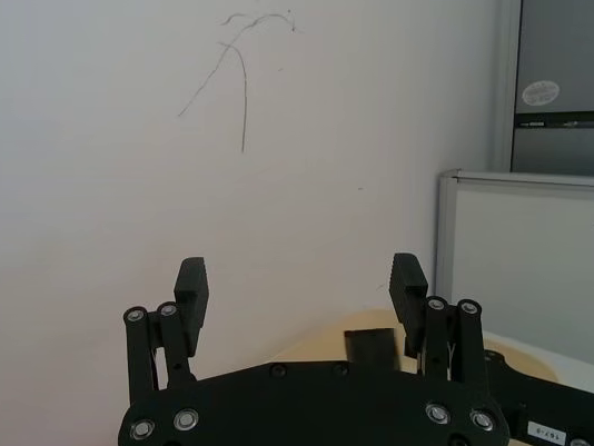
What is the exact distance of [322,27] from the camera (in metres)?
0.469

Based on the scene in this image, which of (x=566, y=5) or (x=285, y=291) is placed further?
(x=566, y=5)

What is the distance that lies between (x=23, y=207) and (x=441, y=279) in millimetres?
665

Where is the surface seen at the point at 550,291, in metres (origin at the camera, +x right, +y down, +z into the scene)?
(0.393, 0.107, 0.687)

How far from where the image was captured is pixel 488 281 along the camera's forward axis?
0.734 metres

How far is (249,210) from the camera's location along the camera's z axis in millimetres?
455

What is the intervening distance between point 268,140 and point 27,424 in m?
0.325

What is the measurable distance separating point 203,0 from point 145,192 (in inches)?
6.74

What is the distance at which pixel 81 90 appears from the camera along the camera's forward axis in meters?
0.315

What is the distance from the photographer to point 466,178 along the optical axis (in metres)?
0.716

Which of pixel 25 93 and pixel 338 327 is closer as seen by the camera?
pixel 25 93

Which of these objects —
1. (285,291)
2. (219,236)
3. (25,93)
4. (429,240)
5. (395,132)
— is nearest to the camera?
(25,93)

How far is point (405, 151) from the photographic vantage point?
0.645 m

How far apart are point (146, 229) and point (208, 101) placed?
12.7 cm

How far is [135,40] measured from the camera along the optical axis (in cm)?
33.3

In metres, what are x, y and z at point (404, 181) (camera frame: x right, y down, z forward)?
(0.162, -0.062, 0.663)

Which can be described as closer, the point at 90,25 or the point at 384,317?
the point at 90,25

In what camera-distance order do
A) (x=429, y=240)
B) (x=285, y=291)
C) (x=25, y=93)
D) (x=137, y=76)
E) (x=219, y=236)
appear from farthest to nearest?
1. (x=429, y=240)
2. (x=285, y=291)
3. (x=219, y=236)
4. (x=137, y=76)
5. (x=25, y=93)

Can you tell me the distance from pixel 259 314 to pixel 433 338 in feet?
1.261

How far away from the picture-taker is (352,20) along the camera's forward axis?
1.641 ft

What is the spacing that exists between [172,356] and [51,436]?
30.3 cm

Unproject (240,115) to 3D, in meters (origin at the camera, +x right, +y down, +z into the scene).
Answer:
(-0.054, -0.104, 0.417)

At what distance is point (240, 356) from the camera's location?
511 millimetres
